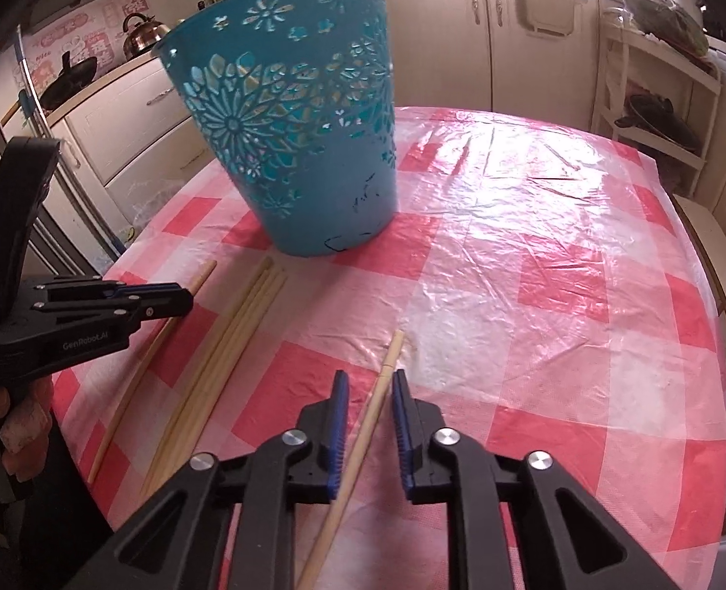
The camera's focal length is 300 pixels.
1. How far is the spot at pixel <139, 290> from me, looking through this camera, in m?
Roughly 0.151 meters.
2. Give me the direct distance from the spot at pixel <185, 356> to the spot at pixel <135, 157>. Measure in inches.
About 44.7 inches apart.
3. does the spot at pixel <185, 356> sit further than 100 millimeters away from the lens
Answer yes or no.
yes
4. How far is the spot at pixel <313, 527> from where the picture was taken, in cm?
Somewhere near 9.3 centimeters.
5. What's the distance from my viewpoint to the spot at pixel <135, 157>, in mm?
I'd estimate 804 millimeters.
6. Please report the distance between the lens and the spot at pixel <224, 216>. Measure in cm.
The depth is 25.2 centimeters.
